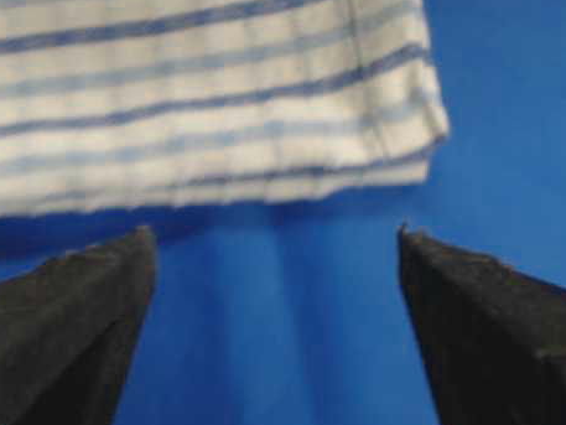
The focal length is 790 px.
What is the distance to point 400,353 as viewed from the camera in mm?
213

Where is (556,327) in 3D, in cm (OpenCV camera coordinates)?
(3.6, 1.5, 10.3)

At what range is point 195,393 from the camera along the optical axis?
20.5cm

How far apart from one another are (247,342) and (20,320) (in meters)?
0.11

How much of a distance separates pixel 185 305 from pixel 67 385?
0.254 ft

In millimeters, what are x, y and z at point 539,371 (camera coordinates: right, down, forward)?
(31, 19, 94)

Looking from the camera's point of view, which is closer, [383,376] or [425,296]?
[425,296]

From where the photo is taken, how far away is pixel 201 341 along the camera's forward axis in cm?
20.9

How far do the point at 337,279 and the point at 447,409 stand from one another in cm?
8.4

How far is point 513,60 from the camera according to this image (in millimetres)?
241

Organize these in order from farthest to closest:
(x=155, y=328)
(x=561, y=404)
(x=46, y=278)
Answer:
(x=155, y=328), (x=46, y=278), (x=561, y=404)

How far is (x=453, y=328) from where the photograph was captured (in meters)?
0.13

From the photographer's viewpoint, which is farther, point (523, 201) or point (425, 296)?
point (523, 201)

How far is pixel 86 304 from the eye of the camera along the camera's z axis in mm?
121

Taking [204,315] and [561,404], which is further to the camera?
[204,315]

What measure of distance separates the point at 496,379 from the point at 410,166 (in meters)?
0.12

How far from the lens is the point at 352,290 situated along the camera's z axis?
21.5cm

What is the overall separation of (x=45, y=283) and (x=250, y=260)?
0.10 meters

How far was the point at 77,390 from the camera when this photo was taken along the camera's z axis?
0.437 feet

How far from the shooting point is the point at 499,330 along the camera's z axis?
10.7 cm

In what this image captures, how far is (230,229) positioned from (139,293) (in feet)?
0.22

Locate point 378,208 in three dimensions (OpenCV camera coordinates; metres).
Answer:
(0.027, -0.001, 0.221)

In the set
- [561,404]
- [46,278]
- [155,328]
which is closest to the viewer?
[561,404]
